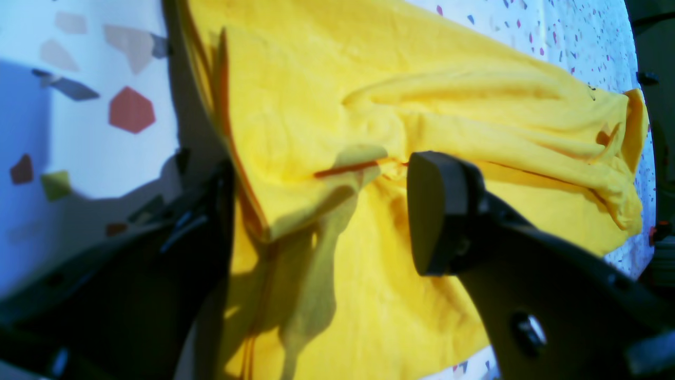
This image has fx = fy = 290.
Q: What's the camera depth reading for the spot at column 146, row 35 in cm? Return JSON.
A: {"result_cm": 9.3}
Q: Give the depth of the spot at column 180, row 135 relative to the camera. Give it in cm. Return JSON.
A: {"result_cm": 9.8}
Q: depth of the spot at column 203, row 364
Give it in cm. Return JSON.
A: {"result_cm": 9.6}
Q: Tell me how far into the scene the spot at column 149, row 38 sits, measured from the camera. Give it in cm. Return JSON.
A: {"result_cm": 9.3}
